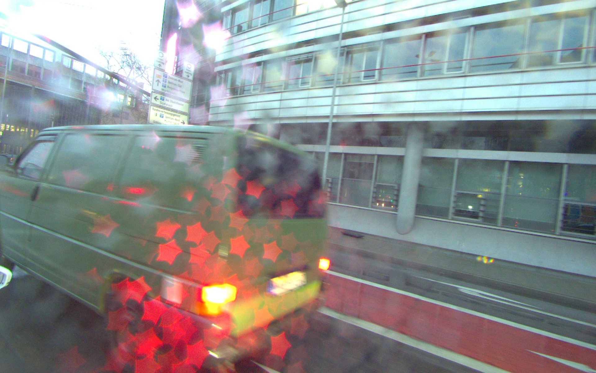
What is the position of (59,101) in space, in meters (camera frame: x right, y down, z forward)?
(-42.59, -15.94, 54.44)

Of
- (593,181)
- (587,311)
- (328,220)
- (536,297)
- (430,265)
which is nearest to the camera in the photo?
(328,220)

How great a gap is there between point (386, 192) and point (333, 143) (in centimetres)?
323

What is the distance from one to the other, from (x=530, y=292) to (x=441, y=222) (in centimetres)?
422

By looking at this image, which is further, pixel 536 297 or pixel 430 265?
pixel 430 265

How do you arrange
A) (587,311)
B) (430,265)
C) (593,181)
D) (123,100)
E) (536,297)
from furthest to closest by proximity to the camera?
(123,100), (593,181), (430,265), (536,297), (587,311)

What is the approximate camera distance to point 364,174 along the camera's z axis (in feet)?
57.8

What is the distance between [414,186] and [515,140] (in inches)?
137

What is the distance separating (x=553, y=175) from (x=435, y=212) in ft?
12.1

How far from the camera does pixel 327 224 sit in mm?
3158

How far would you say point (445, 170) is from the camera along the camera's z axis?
11.5 m

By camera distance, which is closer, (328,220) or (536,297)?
(328,220)

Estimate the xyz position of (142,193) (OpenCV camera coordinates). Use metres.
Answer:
(-1.19, -0.01, 2.33)

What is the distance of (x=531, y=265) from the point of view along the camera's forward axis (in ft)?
29.9

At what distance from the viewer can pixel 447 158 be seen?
11.3m

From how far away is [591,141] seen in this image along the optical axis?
931 cm

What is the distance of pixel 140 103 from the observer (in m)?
16.0

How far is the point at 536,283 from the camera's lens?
25.0 feet

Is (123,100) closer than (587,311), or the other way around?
(587,311)

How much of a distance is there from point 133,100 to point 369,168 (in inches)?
508

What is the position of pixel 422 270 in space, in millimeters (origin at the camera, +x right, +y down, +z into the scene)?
(3275, 1928, 8118)

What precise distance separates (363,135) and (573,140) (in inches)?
270

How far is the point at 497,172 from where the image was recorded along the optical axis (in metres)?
10.6
